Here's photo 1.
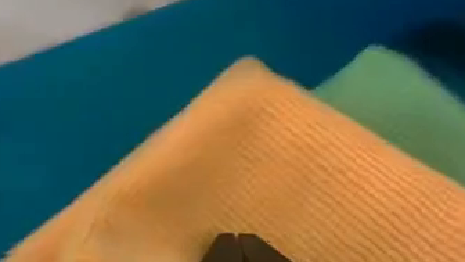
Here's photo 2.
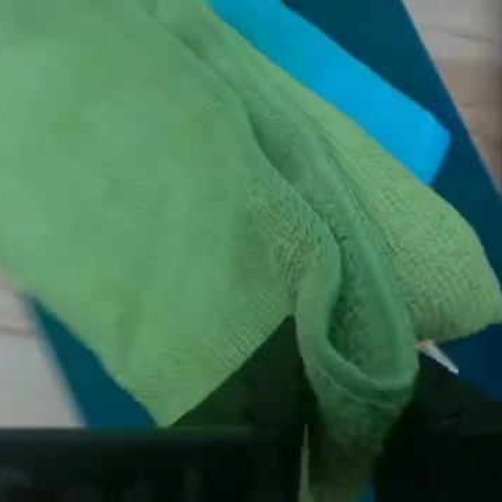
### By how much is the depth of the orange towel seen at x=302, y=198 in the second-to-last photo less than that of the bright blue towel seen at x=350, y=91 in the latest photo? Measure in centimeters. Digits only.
9.1

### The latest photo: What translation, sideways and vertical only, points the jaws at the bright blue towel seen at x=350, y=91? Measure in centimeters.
right by 1.9 and up by 5.3

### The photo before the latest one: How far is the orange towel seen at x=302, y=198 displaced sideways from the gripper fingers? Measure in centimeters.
right by 1.4

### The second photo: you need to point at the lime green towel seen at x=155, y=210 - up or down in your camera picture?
up

